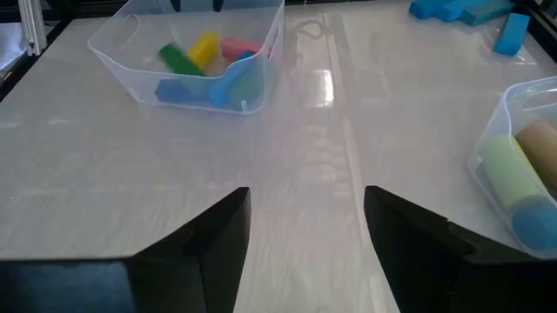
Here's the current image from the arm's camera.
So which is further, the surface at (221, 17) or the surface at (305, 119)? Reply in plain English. Of the surface at (221, 17) and the surface at (305, 119), the camera is farther from the surface at (221, 17).
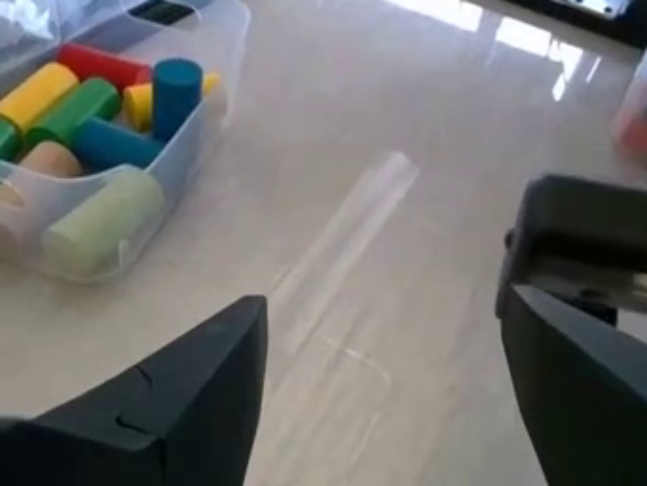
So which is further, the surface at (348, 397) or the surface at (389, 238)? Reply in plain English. Of the surface at (348, 397) and the surface at (389, 238), the camera is farther from the surface at (389, 238).
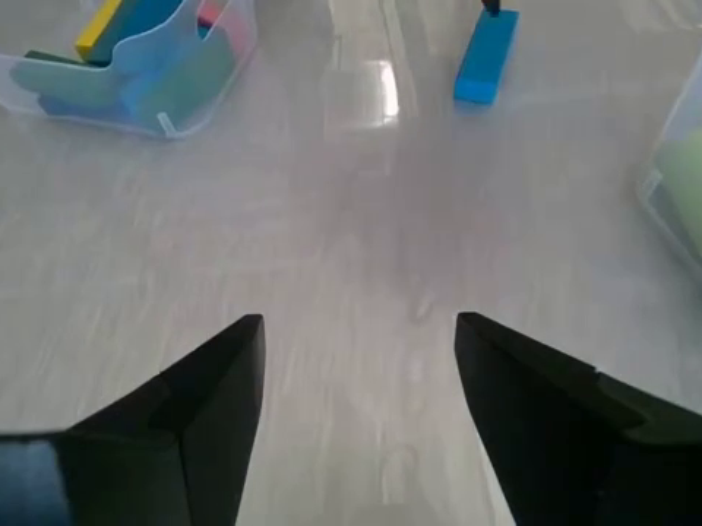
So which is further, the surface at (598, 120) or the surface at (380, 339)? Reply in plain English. Of the surface at (598, 120) and the surface at (380, 339), the camera is farther from the surface at (598, 120).
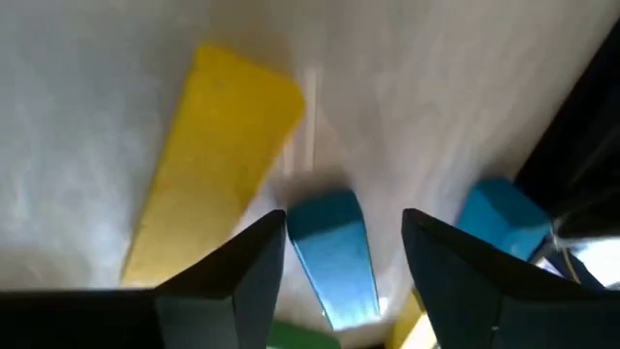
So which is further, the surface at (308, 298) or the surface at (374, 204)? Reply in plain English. Of the surface at (308, 298) and the surface at (374, 204), the camera is farther from the surface at (308, 298).
